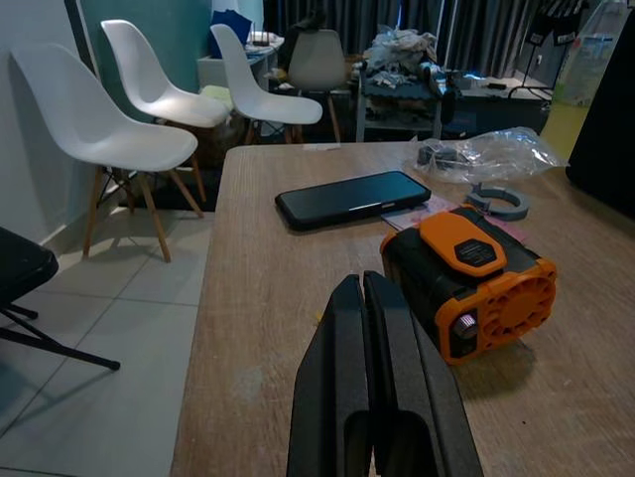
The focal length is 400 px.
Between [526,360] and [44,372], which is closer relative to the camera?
[526,360]

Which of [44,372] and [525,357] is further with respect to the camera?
[44,372]

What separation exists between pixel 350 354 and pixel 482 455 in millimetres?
172

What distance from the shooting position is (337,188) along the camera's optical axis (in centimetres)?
44.9

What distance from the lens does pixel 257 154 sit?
57.0cm

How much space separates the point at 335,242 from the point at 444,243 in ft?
0.47

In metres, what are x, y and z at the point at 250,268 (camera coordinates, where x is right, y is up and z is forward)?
(-0.056, -0.028, 0.342)

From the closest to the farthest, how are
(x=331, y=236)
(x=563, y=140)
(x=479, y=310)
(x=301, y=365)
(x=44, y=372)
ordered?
(x=301, y=365), (x=479, y=310), (x=331, y=236), (x=563, y=140), (x=44, y=372)

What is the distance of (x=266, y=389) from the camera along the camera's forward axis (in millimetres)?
239

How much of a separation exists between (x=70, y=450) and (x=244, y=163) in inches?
29.52

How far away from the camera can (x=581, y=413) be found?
225 millimetres

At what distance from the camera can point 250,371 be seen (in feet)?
0.82

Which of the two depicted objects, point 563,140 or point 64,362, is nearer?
point 563,140

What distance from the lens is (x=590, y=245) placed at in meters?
0.38

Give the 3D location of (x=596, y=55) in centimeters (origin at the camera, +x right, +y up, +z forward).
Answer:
(32.7, 21.0, 48.1)

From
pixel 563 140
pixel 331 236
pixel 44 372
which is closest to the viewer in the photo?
pixel 331 236

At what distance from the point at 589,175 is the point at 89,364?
43.53 inches

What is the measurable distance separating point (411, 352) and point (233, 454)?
168 millimetres

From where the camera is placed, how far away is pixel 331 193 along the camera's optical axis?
43.9 cm

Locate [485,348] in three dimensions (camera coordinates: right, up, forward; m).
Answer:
(0.103, -0.070, 0.252)

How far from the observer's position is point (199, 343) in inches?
10.57

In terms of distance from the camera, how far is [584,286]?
12.82 inches

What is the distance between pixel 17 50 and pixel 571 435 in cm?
146.6
